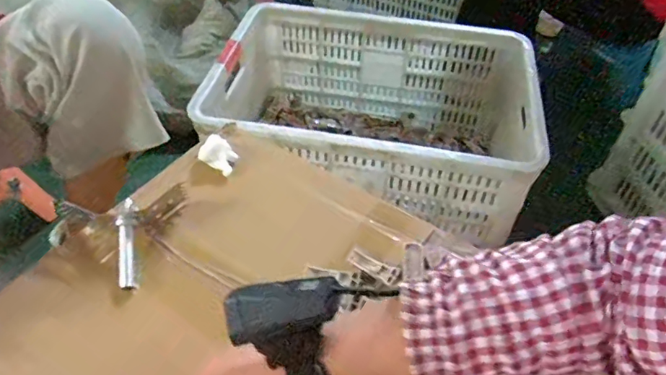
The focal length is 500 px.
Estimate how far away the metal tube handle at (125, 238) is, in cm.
50.1
